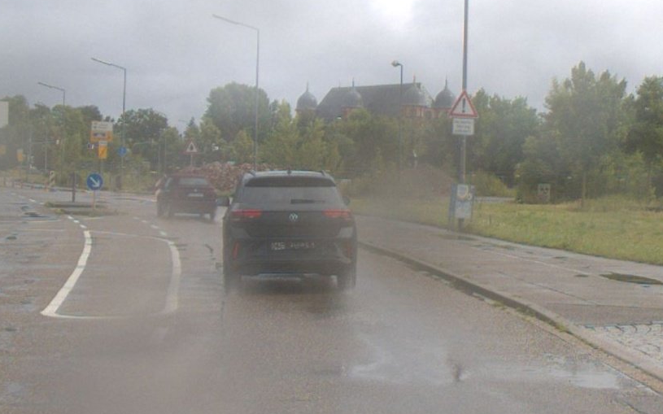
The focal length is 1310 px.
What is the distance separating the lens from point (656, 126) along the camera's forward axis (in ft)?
236

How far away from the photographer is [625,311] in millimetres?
13881

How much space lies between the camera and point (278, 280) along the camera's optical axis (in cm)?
1663

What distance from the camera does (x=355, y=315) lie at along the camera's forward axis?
47.4 feet

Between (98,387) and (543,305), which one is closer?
(98,387)

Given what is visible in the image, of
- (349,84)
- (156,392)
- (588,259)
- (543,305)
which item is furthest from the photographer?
(349,84)

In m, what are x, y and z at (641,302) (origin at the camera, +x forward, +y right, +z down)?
(14.51, 3.45, 1.01)

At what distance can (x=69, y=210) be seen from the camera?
152 ft

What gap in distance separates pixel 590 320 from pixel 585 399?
181 inches

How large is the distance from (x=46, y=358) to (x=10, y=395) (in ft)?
5.13

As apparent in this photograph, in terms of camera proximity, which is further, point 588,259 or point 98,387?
point 588,259

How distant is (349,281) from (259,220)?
1358 millimetres

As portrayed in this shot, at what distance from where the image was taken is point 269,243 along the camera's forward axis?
54.5 feet

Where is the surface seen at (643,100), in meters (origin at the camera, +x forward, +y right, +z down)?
(73.56, 17.68, -5.73)

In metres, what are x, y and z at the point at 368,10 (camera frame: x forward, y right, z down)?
(35.72, 1.02, -5.09)

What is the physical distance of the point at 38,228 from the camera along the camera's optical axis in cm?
4560

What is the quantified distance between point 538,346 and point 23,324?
5351 millimetres

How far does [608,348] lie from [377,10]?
24.7 m

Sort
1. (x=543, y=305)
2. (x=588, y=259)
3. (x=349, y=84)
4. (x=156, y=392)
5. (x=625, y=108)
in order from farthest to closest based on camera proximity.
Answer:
(x=625, y=108), (x=349, y=84), (x=588, y=259), (x=543, y=305), (x=156, y=392)

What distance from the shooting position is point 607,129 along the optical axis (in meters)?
63.0

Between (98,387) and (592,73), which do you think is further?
(592,73)

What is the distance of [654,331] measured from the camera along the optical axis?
41.2 feet

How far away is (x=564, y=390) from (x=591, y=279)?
28.3 feet
